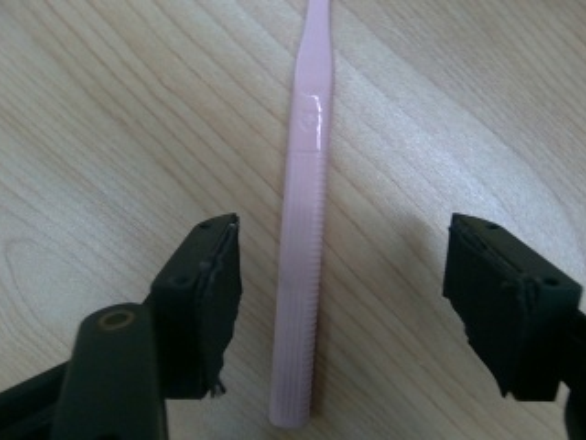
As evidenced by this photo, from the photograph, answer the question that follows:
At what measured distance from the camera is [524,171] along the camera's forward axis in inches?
4.62

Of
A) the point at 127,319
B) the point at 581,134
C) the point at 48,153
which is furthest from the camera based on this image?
the point at 48,153

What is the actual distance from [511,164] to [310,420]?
103 mm

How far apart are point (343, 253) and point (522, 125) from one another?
6.7 cm

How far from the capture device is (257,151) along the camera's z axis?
127 millimetres

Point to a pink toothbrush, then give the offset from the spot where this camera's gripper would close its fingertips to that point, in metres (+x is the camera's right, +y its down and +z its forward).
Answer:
[306,228], offset (-0.009, -0.004, 0.011)

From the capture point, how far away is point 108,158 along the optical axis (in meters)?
0.133

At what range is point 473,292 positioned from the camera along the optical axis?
82 mm

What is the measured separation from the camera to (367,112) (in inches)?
4.82

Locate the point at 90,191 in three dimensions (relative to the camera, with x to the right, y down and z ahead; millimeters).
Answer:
(-67, -9, 135)

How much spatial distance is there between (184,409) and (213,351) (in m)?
0.074

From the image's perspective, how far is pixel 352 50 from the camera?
0.399 feet

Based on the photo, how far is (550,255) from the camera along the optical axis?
11.8 centimetres

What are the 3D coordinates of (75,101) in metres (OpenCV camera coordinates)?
(-0.072, -0.039, 0.134)

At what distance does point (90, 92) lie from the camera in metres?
0.133

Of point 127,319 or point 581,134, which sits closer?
point 127,319

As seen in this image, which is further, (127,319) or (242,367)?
(242,367)

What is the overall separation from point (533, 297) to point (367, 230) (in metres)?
0.062
